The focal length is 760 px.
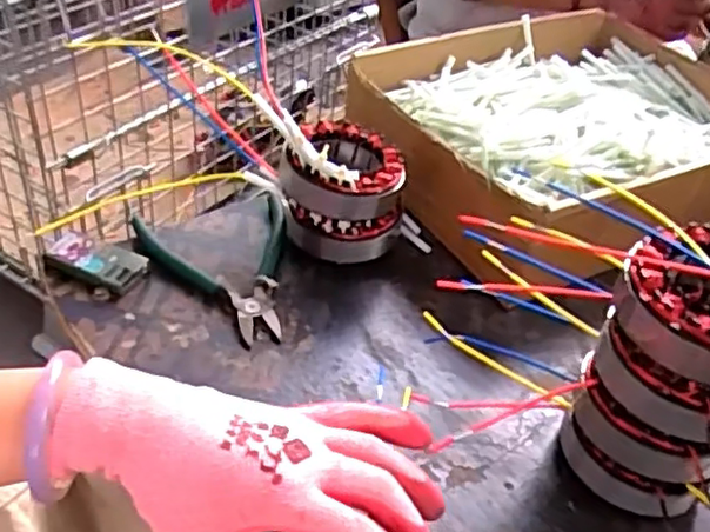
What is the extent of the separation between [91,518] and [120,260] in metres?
0.173

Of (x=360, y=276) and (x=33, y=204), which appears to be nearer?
(x=360, y=276)

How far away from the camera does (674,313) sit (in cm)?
34.2

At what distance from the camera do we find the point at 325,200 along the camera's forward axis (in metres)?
0.519

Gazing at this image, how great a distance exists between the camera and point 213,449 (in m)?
0.335

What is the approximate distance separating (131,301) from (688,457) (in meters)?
0.356

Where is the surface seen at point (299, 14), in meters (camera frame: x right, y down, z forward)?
(-0.102, -0.457, 1.382)

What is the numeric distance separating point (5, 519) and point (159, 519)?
0.112 meters

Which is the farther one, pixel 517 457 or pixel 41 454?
pixel 517 457

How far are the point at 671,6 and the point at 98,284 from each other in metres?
0.681

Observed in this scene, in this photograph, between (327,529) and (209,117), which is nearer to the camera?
(327,529)

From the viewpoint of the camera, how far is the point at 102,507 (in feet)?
1.682

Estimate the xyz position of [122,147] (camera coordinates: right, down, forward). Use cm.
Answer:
(-32.2, -16.4, 105.4)

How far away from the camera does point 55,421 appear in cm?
33.6

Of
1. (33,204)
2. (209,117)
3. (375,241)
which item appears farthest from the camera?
(209,117)

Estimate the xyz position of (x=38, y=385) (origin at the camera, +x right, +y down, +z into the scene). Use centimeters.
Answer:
(-14.3, 5.4, 34.2)

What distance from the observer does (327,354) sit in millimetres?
501

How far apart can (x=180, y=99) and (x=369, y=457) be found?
85.8 cm

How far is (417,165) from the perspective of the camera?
0.600m

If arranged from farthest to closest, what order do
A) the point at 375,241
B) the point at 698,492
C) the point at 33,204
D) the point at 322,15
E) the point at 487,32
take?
the point at 322,15
the point at 33,204
the point at 487,32
the point at 375,241
the point at 698,492

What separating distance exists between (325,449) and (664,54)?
545 mm

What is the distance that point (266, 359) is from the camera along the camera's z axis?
0.493 metres

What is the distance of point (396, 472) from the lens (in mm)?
371
